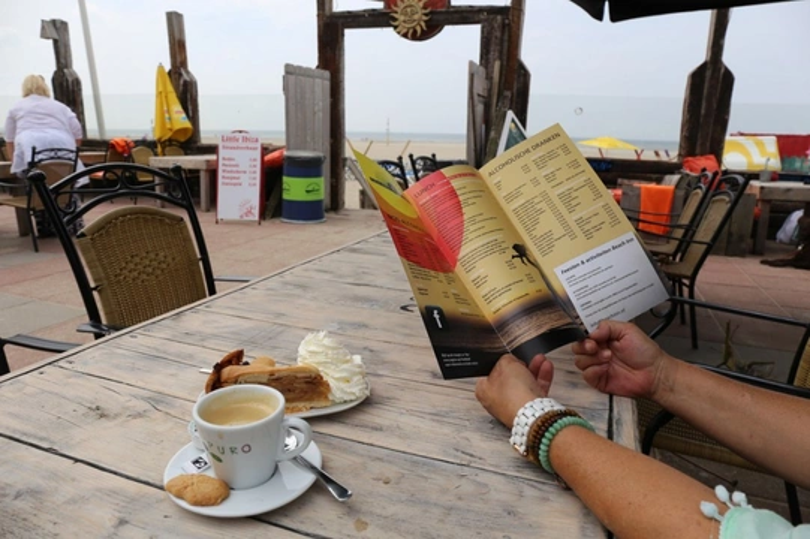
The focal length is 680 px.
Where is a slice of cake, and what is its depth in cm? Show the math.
Pixel: (273, 376)
Edge pixels: (214, 367), (328, 393)
Size in pixels = sqrt((328 - 214)^2 + (393 - 367)^2) = 117 px
True size: about 11.8 cm
Depth = focal length * true size / size in pixels = 680 * 11.8 / 117 = 68.6 cm
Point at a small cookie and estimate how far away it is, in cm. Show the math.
Pixel: (198, 488)
Edge pixels: (166, 484), (229, 493)
Size in pixels = sqrt((229 - 166)^2 + (493 - 484)^2) = 64 px
True size: about 5.2 cm
Depth = focal length * true size / size in pixels = 680 * 5.2 / 64 = 55.2 cm
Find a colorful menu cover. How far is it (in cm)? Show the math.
Pixel: (514, 253)
Edge pixels: (391, 235), (658, 271)
Size in pixels = sqrt((658 - 391)^2 + (271 - 235)^2) = 269 px
True size: about 30.8 cm
Depth = focal length * true size / size in pixels = 680 * 30.8 / 269 = 77.9 cm
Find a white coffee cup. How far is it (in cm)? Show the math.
Pixel: (247, 433)
Edge pixels: (195, 404), (292, 457)
Size in pixels = sqrt((292 - 195)^2 + (457 - 404)^2) = 111 px
True size: about 9.1 cm
Depth = focal length * true size / size in pixels = 680 * 9.1 / 111 = 55.7 cm
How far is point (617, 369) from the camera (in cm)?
79.1
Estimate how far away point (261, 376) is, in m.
0.67
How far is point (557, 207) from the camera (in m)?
0.80
